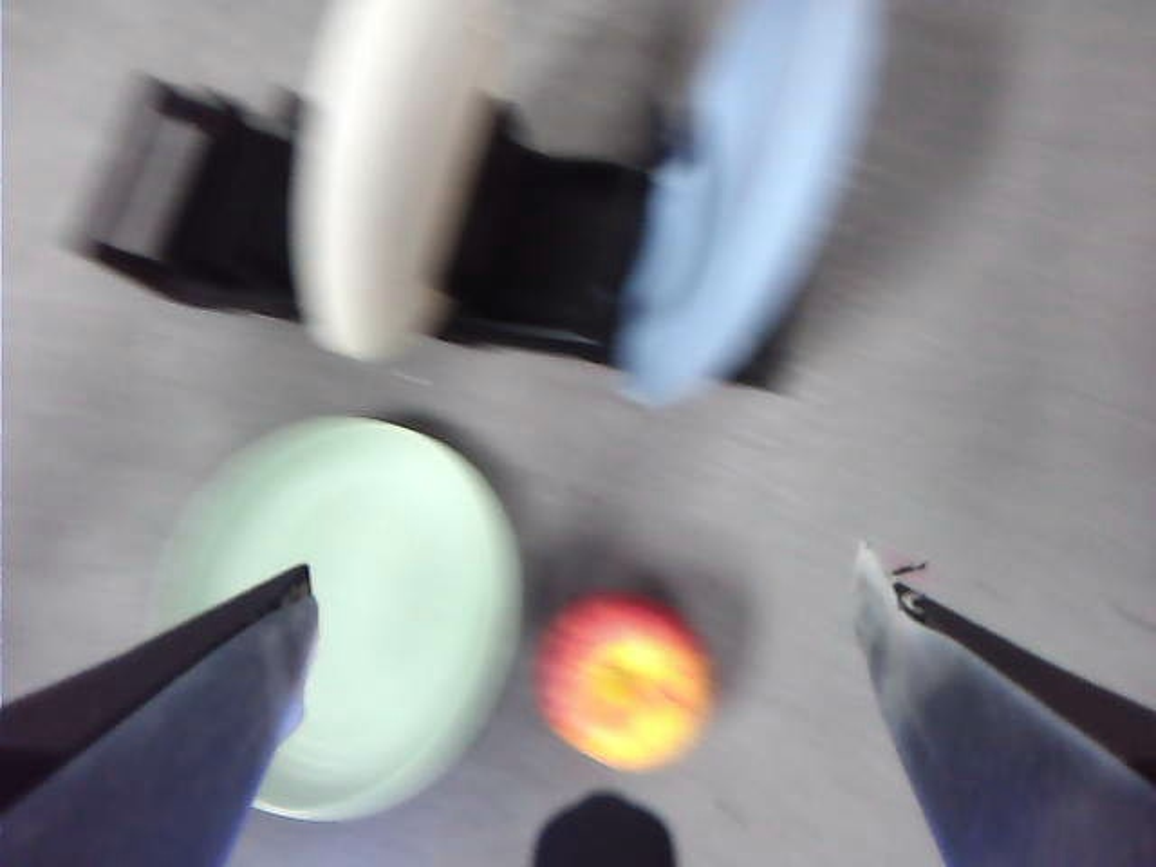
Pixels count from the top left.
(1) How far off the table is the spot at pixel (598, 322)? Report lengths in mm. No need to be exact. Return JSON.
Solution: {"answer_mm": 17}
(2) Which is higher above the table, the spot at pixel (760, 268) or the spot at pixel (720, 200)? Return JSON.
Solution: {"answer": "spot at pixel (760, 268)"}
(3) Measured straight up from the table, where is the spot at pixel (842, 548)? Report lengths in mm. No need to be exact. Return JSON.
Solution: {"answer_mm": 0}
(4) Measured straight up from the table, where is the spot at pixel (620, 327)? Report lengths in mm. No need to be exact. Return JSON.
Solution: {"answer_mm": 21}
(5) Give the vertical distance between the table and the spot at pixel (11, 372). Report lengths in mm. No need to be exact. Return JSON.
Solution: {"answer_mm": 0}
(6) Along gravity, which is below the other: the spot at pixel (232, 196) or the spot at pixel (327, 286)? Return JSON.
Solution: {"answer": "spot at pixel (232, 196)"}
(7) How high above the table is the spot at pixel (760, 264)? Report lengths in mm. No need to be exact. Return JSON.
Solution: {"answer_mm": 152}
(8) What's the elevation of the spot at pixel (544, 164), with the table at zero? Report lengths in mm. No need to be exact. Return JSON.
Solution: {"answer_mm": 16}
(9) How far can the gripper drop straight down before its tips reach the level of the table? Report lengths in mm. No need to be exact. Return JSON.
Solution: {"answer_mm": 263}
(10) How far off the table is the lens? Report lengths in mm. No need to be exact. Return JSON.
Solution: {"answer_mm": 392}
